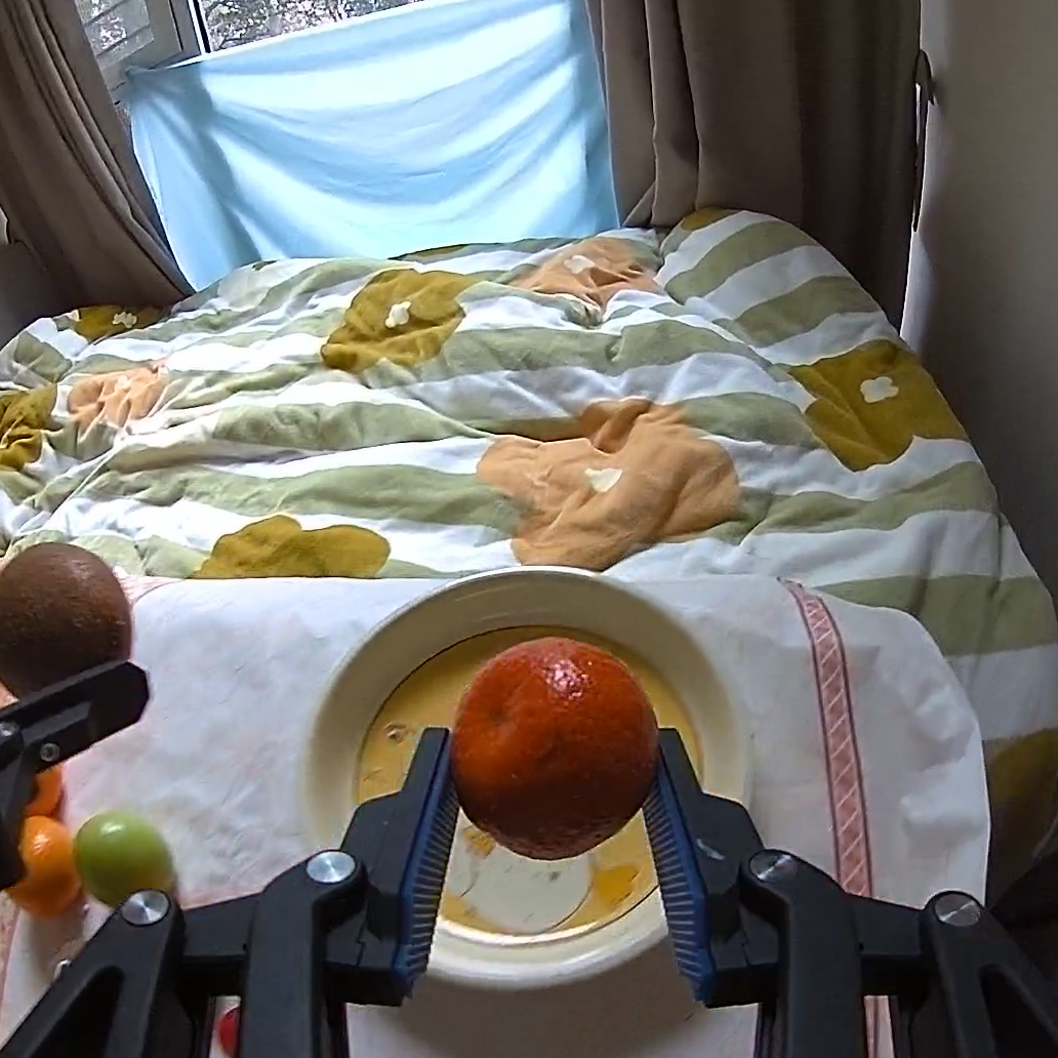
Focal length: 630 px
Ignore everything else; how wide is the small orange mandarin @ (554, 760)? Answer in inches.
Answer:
1.4 inches
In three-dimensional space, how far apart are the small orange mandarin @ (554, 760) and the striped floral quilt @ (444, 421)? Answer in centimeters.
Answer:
71.2 centimeters
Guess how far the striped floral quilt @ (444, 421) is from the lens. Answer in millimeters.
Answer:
755 millimeters
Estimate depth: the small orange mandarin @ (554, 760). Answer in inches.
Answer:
3.7 inches
